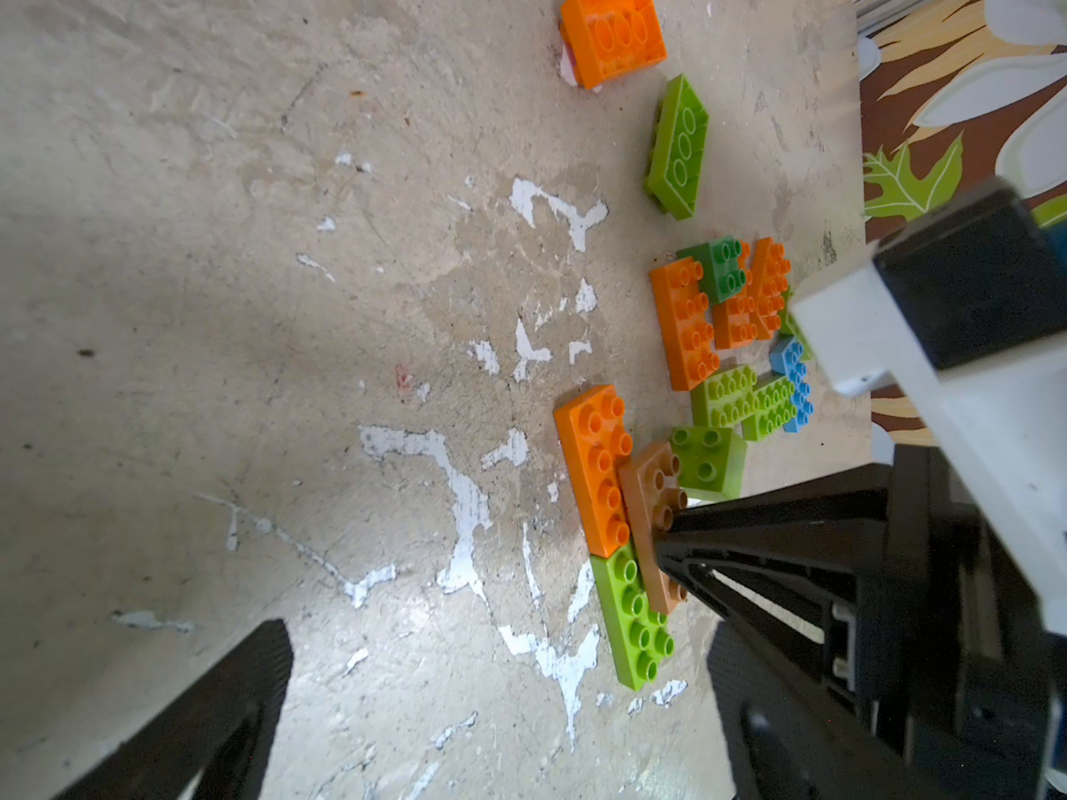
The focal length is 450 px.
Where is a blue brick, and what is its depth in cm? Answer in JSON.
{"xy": [802, 399], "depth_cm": 35.1}
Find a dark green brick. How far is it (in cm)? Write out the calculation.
Location: (720, 267)
Endpoints: (704, 242), (735, 293)
Size in the image = sqrt((735 - 704)^2 + (293 - 242)^2) = 60 px
Real size ≈ 3.3 cm
Distance = focal length * real size / size in the image = 450 * 3.3 / 60 = 24.8 cm
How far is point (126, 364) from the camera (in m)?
0.10
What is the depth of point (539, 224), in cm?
18.4
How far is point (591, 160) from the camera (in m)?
0.21
